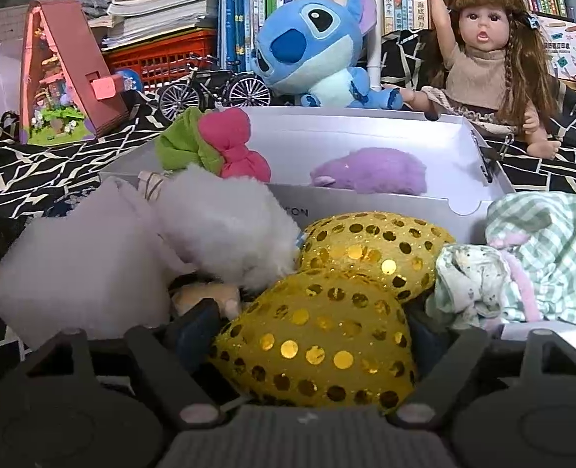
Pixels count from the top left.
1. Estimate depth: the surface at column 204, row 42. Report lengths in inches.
The surface at column 204, row 42 sits about 20.3in away.
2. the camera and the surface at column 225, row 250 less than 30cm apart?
yep
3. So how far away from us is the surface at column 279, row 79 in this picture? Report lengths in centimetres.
44.6cm, roughly.
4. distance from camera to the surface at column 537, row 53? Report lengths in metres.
About 0.337m from the camera.
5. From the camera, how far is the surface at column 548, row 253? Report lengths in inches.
Its depth is about 4.9in.
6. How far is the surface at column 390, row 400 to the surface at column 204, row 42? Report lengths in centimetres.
approx 56.7cm
